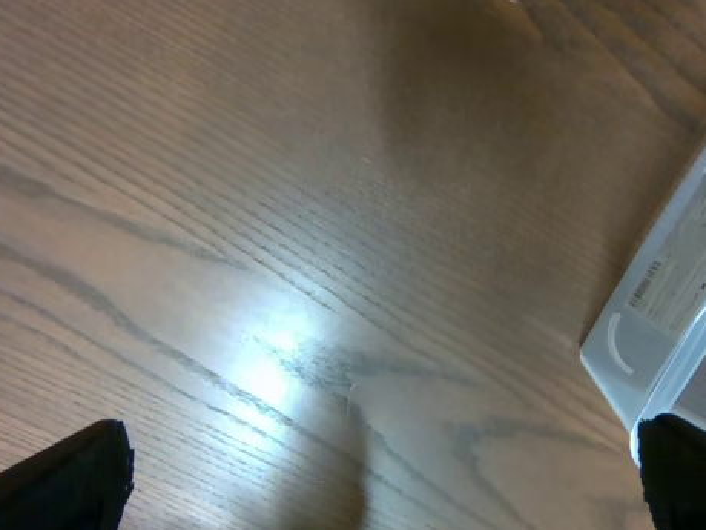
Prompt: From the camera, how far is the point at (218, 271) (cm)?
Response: Approximately 28.8 cm.

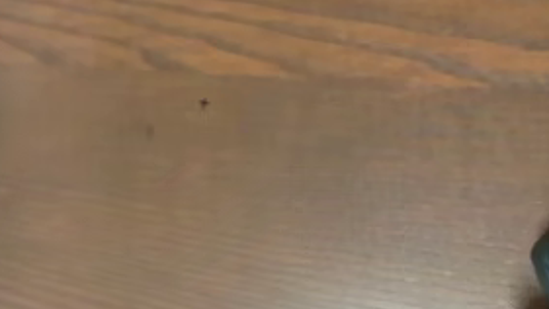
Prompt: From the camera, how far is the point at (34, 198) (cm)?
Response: Approximately 42.6 cm.

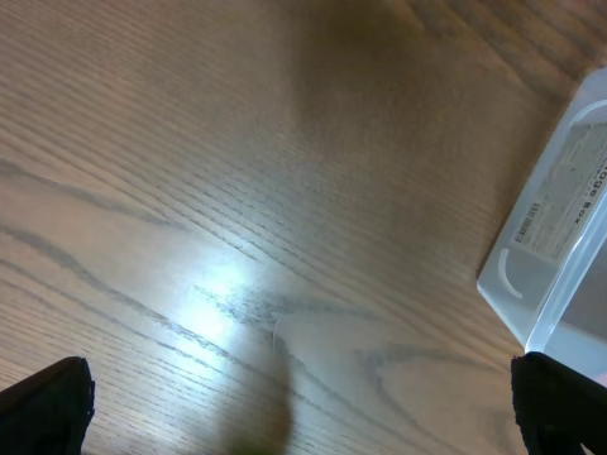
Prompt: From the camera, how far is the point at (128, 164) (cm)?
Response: Approximately 27.2 cm.

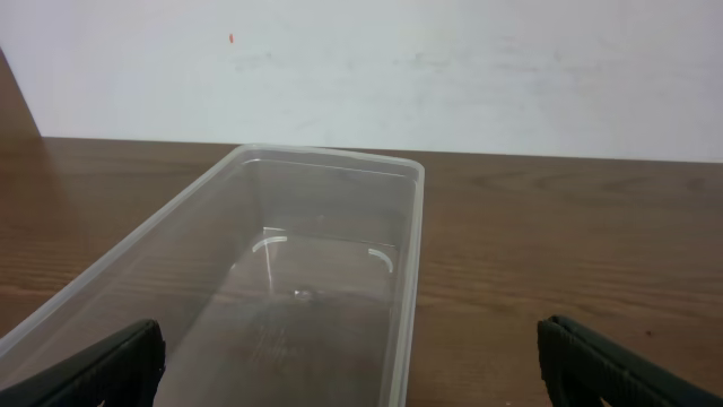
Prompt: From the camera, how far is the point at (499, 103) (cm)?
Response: Approximately 56.5 cm.

